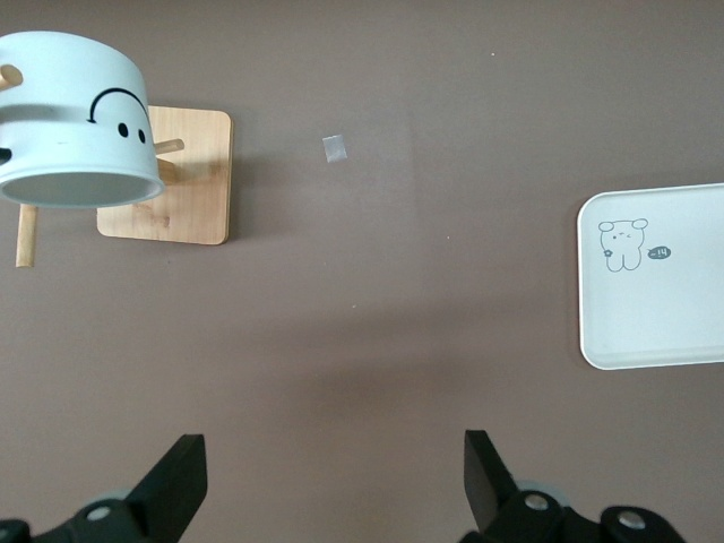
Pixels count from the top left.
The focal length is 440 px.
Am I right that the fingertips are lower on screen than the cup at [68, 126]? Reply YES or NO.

YES.

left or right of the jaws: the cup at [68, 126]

It's left for the cup at [68, 126].

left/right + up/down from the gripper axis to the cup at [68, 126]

Move 0.161 meters left and 0.141 meters up.

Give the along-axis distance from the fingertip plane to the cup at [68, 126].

I'd say 0.098 meters.

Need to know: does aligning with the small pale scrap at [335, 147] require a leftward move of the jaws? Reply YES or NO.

YES.

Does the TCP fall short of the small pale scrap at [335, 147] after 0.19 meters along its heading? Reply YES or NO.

YES.

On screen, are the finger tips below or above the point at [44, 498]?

The finger tips appear above the point at [44, 498] in the picture.

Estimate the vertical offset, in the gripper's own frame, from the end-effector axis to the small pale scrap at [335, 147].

Move the gripper 0.185 meters up.

